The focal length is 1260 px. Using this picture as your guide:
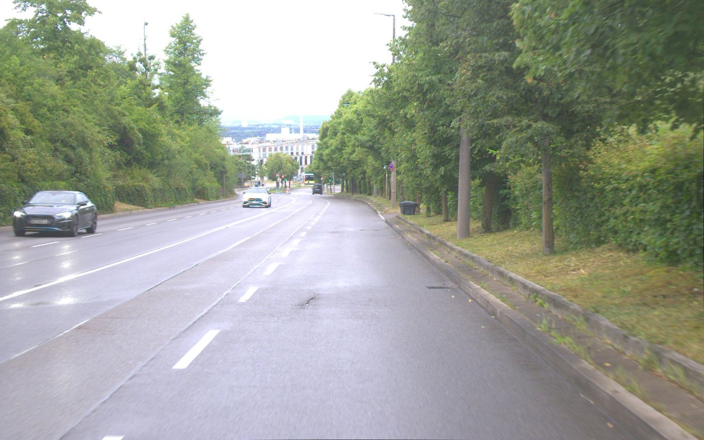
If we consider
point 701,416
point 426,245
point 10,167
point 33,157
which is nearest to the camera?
point 701,416

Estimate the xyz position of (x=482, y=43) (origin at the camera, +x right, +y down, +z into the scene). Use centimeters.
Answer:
(236, -303, 2227)

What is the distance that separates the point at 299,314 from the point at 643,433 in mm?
8023

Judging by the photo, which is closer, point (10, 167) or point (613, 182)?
point (613, 182)

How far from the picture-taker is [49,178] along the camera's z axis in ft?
158

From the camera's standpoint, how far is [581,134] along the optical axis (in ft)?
71.0

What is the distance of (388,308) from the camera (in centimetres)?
1623

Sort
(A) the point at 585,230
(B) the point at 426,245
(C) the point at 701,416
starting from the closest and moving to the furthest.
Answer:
(C) the point at 701,416, (A) the point at 585,230, (B) the point at 426,245

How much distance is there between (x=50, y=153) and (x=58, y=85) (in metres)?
8.88

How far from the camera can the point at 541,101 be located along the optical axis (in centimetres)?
2216

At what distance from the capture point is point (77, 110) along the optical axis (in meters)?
58.8

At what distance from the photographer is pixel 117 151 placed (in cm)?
6399

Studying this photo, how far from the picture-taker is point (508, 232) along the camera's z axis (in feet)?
95.4

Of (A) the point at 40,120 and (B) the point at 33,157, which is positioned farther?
(A) the point at 40,120

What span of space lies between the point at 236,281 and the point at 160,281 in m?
1.25

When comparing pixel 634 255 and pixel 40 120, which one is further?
pixel 40 120

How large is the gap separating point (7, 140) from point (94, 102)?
1964cm

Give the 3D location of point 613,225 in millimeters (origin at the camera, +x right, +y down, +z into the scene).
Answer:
(4024, 155, 19147)

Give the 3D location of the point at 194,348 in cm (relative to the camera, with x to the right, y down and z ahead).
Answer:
(-151, 129, 1220)

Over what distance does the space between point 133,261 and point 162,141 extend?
2150 inches

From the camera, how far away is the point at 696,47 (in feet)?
35.7

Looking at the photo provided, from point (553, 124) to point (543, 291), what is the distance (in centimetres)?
413

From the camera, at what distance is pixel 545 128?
63.4ft
